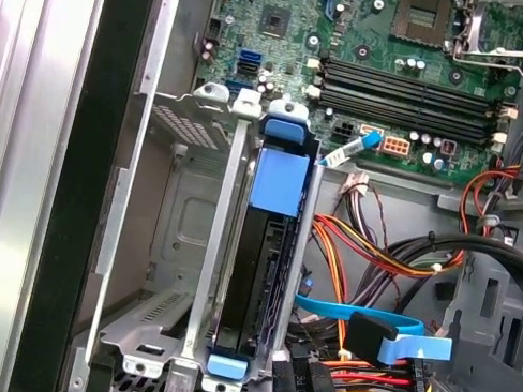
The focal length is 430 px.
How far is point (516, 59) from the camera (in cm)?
31.6
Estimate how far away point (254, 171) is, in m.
0.19
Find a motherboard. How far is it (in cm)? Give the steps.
Location: (345, 34)
Edges: (213, 15), (518, 72)
Size in pixels = √((518 - 213)² + (72 - 15)²) = 310 px
Actual size ≈ 23.8 cm
Depth = focal length · actual size / size in pixels = 430 · 23.8 / 310 = 33.0 cm
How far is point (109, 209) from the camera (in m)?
0.17
